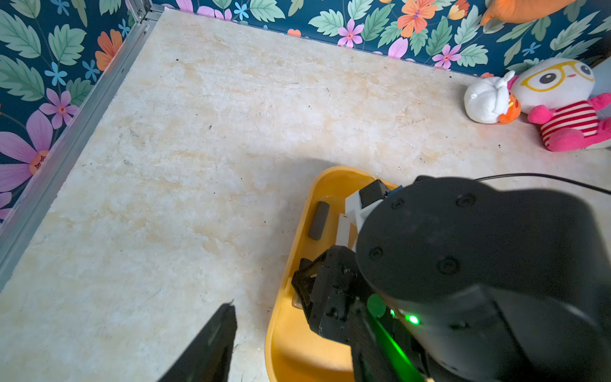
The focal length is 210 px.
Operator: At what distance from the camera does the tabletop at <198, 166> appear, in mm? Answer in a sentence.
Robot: From where the picture was taken, the tabletop at <198, 166> is about 326 millimetres away.
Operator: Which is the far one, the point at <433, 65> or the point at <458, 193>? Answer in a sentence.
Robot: Of the point at <433, 65> and the point at <458, 193>, the more remote from the camera is the point at <433, 65>.
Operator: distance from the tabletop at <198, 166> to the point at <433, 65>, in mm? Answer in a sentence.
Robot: The distance of the tabletop at <198, 166> from the point at <433, 65> is about 589 millimetres.
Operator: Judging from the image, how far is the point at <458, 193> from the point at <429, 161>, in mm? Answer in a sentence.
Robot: The distance of the point at <458, 193> from the point at <429, 161> is about 372 millimetres.
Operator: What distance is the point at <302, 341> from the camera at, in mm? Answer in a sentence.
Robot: As far as I can tell, the point at <302, 341> is 251 millimetres from the camera.
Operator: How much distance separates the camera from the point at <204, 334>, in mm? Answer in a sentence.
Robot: Seen from the camera, the point at <204, 334> lies at a depth of 75 millimetres.
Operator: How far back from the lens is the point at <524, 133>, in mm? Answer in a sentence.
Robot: In camera coordinates, the point at <524, 133> has a depth of 463 millimetres.
